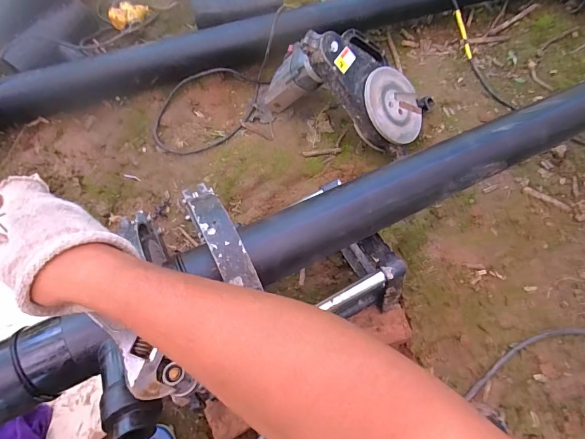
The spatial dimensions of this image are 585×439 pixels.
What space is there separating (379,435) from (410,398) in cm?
2.4

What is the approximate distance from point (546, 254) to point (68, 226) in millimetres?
863

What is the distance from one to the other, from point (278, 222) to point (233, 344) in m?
0.279

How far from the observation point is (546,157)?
2.748 feet

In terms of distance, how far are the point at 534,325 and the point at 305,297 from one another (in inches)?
18.00

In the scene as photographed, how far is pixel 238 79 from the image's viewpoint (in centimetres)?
91.0

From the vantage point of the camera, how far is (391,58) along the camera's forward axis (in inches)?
38.14

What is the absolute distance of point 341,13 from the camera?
0.911 metres

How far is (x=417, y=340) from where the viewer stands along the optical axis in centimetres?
69.1

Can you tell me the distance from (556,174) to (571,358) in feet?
1.323

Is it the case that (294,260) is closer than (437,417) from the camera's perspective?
No

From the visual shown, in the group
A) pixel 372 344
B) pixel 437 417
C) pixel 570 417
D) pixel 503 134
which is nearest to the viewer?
pixel 437 417

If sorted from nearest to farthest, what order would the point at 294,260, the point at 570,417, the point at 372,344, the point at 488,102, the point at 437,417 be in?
the point at 437,417, the point at 372,344, the point at 294,260, the point at 570,417, the point at 488,102

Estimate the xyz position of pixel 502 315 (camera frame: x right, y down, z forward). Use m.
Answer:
(0.424, 0.194, 0.715)

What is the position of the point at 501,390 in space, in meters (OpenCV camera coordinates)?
(0.394, 0.323, 0.666)

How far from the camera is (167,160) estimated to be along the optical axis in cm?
82.8

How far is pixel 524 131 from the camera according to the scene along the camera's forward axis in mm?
582

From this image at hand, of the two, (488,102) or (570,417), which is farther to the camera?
(488,102)

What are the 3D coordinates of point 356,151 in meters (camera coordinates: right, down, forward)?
(0.150, -0.160, 0.829)

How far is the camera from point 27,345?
1.315 feet

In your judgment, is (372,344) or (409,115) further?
(409,115)

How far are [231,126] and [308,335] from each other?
754 mm

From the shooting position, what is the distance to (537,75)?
3.077 feet
